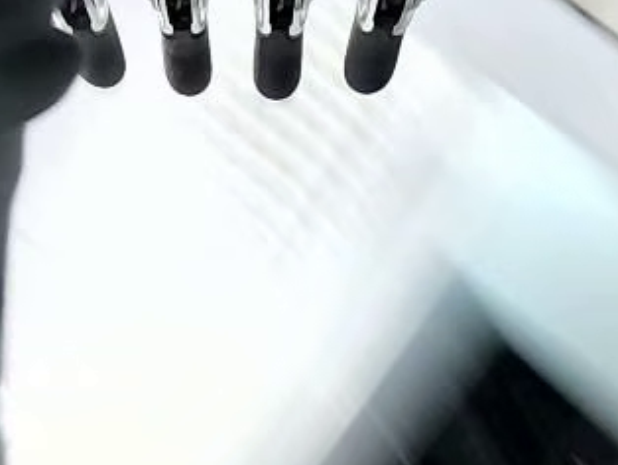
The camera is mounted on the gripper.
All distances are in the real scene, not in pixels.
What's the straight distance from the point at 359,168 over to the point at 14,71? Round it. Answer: 28 cm
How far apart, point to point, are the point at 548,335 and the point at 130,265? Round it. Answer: 21 cm
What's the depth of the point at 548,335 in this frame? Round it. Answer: 23 cm
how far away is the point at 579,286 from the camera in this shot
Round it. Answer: 23 cm
